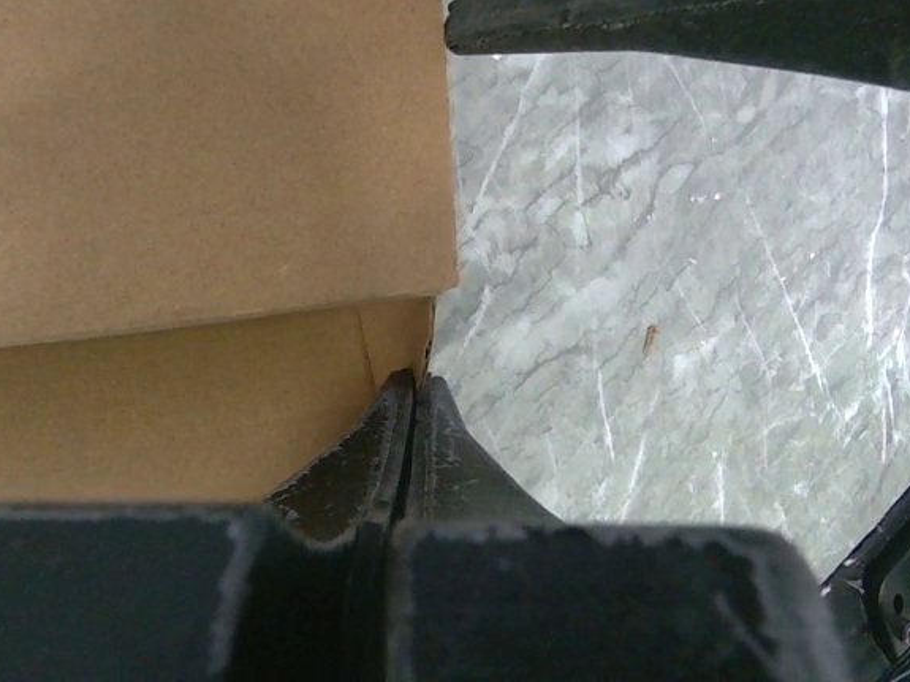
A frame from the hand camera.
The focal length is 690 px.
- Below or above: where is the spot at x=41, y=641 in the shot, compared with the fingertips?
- The spot at x=41, y=641 appears below the fingertips in the shot.
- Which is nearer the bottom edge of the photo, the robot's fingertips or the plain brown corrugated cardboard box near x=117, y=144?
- The robot's fingertips are nearer the bottom of the photo than the plain brown corrugated cardboard box near x=117, y=144.
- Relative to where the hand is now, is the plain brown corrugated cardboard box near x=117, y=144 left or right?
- From what I can see, left.
